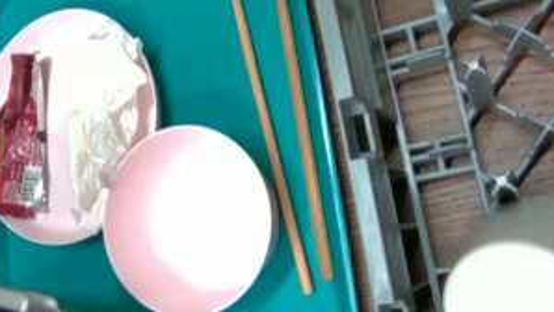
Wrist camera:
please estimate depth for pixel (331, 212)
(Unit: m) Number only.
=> 0.388
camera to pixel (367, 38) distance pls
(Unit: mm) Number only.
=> 333
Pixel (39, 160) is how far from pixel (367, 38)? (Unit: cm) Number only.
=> 28.4
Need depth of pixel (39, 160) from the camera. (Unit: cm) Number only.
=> 47.0
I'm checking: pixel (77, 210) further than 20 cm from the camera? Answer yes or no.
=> Yes
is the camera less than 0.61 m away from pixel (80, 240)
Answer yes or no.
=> Yes
